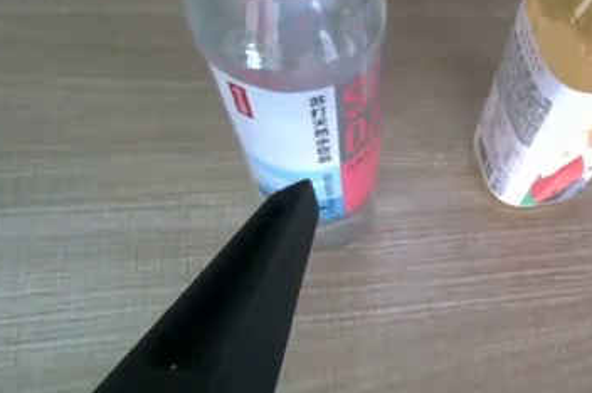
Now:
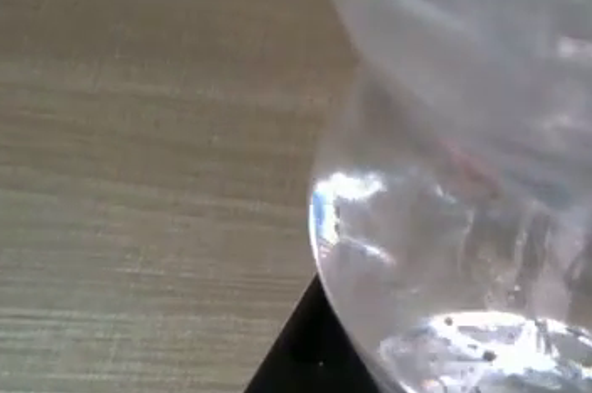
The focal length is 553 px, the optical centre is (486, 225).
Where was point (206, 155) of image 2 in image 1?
[115, 51]
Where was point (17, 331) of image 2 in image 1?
[9, 173]
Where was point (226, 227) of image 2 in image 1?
[139, 98]
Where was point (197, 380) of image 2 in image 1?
[137, 192]
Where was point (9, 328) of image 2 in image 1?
[3, 171]
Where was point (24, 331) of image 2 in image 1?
[14, 173]
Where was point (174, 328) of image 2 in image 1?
[115, 163]
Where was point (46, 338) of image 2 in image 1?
[30, 175]
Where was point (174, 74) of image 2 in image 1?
out of view
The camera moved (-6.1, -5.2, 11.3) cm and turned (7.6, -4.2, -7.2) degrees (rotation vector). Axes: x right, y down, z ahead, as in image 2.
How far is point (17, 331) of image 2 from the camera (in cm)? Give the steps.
In image 1: (9, 173)
Lens distortion: too large to triangulate
Depth by eye: about 17.6 cm
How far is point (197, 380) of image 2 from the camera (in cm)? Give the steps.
In image 1: (137, 192)
Lens distortion: small
With the camera's turn undone = (137, 192) rotated by (-7.6, 4.2, 7.2) degrees = (194, 226)
Shift in y = 226 - 380 = -154 px
Pixels from centre = 226 - 225 = 1 px
Depth = (focal length * move down - pixels from centre * move ahead) / shift = (553 * (-5.2) - 1 * 11.3) / (-154) = (-2875.6 - 11.3) / (-154) = -2886.9 / (-154) = 18.7 cm
